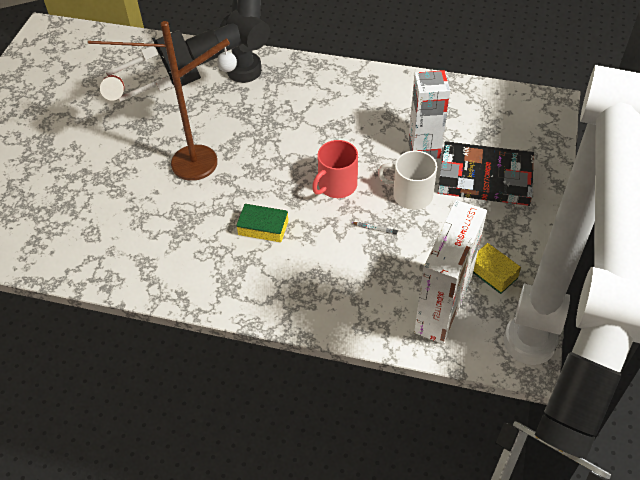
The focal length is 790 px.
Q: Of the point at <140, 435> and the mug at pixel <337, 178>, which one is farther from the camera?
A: point at <140, 435>
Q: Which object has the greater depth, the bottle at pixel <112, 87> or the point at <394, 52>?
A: point at <394, 52>
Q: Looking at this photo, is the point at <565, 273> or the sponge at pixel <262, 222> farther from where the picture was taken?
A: sponge at pixel <262, 222>
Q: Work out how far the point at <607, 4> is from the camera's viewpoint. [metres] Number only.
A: 3.42
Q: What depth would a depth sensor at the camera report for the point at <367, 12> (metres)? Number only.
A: 3.43
